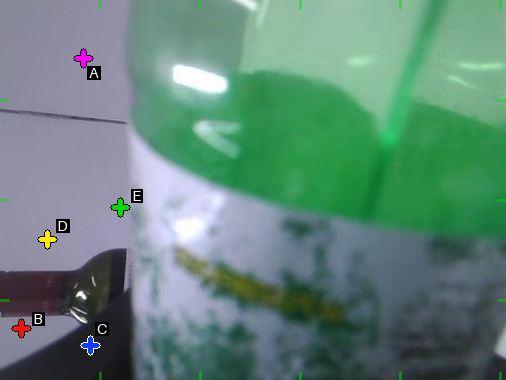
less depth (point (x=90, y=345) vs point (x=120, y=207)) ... point (x=90, y=345)
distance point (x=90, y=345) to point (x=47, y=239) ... 0.386m
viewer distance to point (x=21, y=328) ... 0.433m
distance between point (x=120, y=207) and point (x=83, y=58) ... 0.153m
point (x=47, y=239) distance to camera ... 0.407m
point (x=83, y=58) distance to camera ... 0.359m
